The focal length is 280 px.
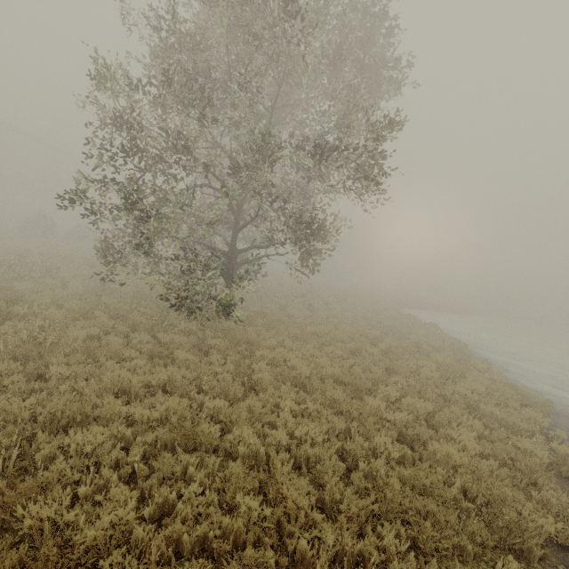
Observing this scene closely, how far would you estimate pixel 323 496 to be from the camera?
464 centimetres

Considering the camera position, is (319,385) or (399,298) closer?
(319,385)

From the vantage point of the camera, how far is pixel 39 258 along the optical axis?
18.8 metres

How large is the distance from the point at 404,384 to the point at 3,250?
2708cm

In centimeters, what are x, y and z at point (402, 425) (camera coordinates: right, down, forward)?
(293, 350, 707)

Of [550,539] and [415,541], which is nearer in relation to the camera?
[415,541]

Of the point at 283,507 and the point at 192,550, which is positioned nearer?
the point at 192,550

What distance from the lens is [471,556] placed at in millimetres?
4156

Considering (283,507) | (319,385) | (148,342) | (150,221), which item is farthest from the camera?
(148,342)

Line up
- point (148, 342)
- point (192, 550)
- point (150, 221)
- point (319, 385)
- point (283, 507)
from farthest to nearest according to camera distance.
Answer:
point (148, 342), point (319, 385), point (150, 221), point (283, 507), point (192, 550)

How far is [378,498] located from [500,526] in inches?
71.9

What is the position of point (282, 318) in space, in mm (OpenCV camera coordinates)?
(-122, 1871, 15555)

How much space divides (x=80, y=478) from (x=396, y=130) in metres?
10.3

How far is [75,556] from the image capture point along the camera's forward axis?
291 centimetres

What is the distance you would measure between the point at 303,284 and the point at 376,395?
28.6m

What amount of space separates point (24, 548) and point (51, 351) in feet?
17.6

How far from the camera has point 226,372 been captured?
8.38 m

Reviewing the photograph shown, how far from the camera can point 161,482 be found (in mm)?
4520

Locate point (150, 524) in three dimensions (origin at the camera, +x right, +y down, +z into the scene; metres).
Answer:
(-1.68, 3.03, 3.58)

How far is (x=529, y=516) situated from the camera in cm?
475

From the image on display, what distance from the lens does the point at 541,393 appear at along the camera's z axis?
12852 mm

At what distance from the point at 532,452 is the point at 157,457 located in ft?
29.3
